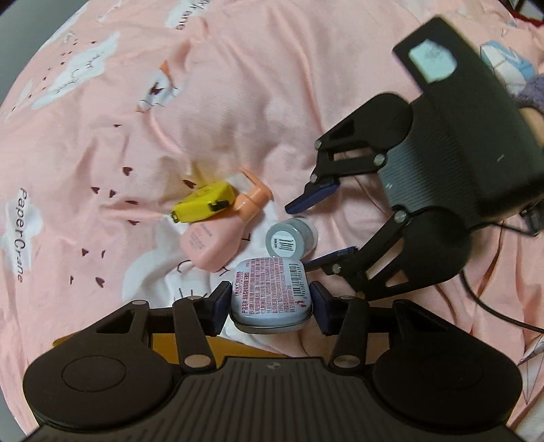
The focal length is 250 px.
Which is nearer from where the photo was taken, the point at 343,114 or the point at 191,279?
the point at 343,114

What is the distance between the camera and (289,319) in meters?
0.123

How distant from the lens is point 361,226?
0.216m

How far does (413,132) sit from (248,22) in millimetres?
197

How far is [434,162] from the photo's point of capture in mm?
116

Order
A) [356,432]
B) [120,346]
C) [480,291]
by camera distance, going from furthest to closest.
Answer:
[480,291] > [120,346] > [356,432]

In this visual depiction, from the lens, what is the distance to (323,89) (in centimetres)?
19.8

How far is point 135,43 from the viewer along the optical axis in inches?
12.47

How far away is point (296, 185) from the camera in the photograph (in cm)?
23.4

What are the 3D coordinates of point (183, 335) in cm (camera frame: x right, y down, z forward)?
(-2.9, 3.5, 7.3)

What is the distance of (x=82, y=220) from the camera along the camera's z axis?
26.5 cm

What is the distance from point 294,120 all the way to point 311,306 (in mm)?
160

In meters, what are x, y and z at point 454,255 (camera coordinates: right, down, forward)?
(0.094, 0.015, 0.109)

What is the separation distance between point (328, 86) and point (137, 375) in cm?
23.2

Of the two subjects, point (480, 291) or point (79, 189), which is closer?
point (480, 291)

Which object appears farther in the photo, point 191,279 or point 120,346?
point 191,279

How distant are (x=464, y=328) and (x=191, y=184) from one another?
0.962ft

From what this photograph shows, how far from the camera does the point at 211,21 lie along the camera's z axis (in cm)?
29.4

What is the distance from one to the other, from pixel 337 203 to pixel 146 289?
193 millimetres

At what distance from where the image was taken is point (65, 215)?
0.862ft

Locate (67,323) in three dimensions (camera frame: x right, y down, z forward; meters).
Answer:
(-0.248, 0.116, 0.213)

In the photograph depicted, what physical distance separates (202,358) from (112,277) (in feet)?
0.648

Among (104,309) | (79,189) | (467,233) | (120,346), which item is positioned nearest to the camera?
(120,346)
